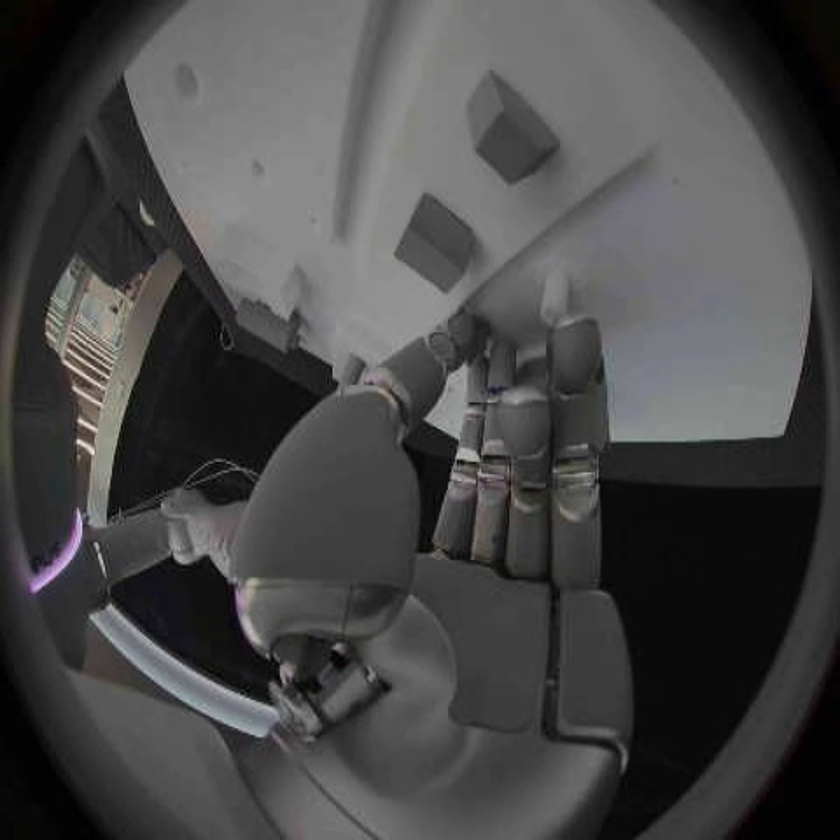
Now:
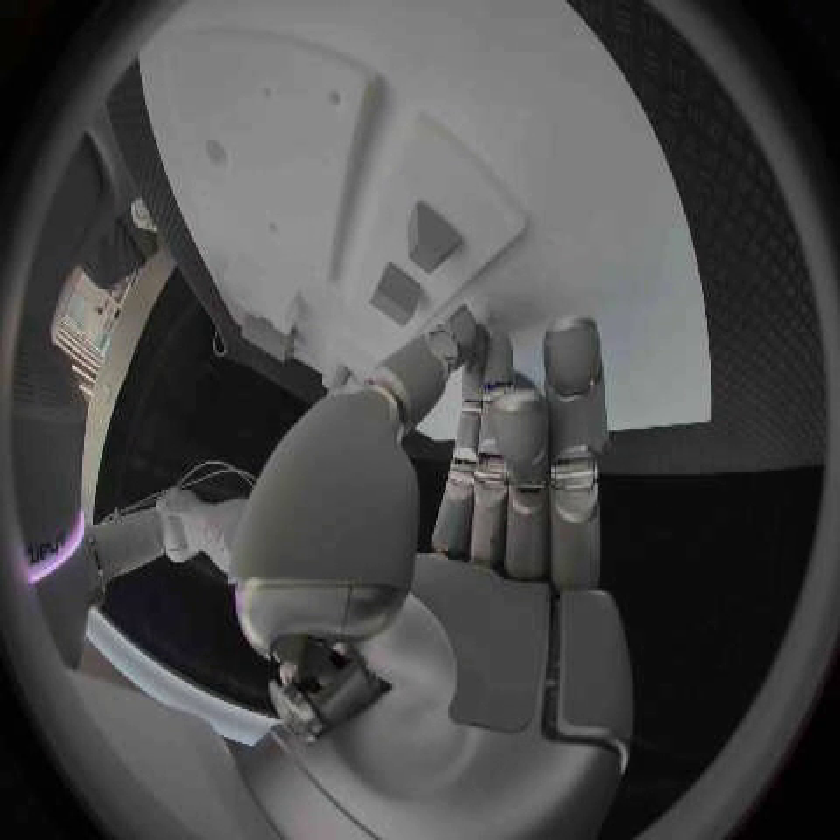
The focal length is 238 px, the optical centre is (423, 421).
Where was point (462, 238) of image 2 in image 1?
[559, 143]
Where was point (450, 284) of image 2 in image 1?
[523, 228]
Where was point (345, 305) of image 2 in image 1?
[358, 274]
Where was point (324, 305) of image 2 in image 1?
[331, 277]
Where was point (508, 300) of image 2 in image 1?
[598, 262]
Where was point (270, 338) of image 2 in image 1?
[269, 325]
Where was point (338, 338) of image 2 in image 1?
[349, 321]
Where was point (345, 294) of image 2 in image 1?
[358, 258]
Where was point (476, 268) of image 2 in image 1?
[570, 202]
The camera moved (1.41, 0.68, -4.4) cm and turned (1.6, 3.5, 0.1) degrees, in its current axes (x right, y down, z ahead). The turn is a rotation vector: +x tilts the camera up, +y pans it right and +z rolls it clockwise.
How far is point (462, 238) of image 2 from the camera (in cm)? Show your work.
Match in image 1: (559, 143)
Lens distortion: too large to triangulate
Depth by eye ≈ 8.5 cm
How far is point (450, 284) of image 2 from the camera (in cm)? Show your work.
Match in image 1: (523, 228)
Lens distortion: too large to triangulate
Depth by eye ≈ 10.8 cm
